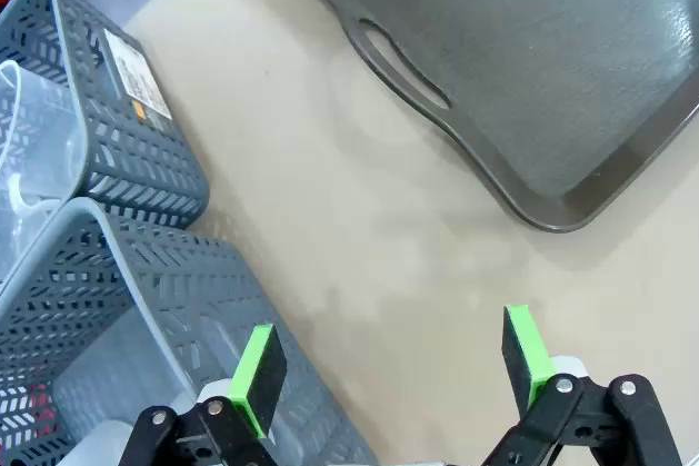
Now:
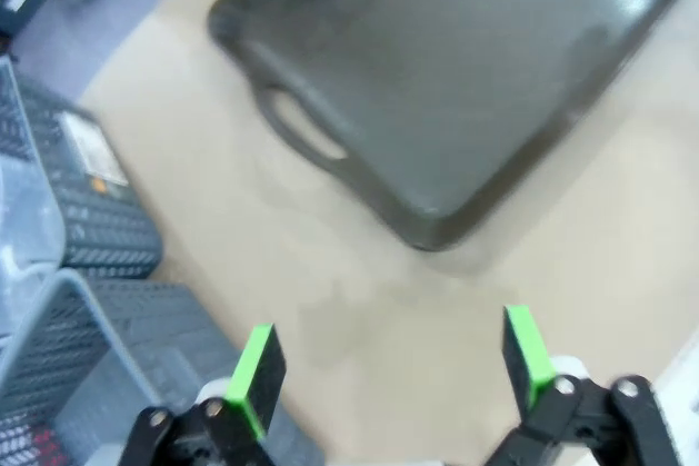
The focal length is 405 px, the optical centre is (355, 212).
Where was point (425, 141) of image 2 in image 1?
[539, 103]
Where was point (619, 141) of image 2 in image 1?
out of view
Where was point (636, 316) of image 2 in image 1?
out of view
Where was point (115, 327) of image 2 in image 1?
[138, 284]
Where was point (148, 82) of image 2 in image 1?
[209, 9]
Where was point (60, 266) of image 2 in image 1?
[75, 194]
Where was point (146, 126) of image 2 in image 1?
[201, 56]
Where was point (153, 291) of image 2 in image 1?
[192, 246]
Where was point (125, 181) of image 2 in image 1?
[169, 117]
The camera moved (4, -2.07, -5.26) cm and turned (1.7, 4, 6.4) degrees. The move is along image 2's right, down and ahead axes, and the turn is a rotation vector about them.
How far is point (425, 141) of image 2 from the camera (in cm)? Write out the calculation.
In image 1: (539, 103)
Lens distortion: too large to triangulate
Depth ≈ 29.2 cm
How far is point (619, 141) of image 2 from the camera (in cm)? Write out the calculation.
In image 1: out of view, so can't triangulate
Depth ≈ 26.9 cm
